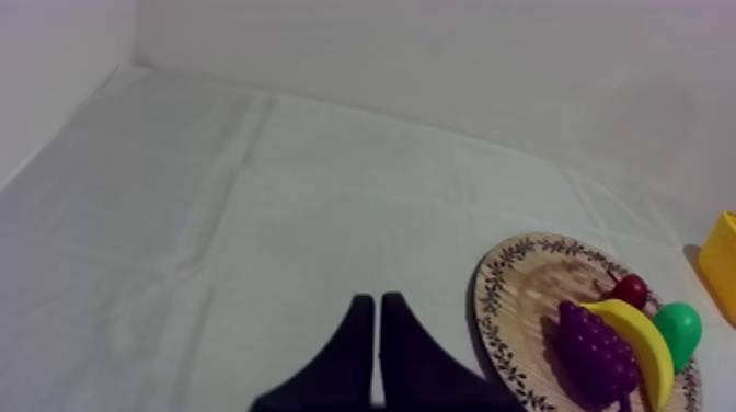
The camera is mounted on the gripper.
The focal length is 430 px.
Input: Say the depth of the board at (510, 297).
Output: 40.7 centimeters from the camera.
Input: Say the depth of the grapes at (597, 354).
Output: 31.2 centimeters from the camera.
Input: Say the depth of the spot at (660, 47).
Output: 62.2 centimeters from the camera.
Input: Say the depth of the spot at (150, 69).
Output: 61.9 centimeters from the camera.
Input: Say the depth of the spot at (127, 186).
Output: 39.6 centimeters from the camera.
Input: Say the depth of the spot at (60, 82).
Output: 42.0 centimeters from the camera.
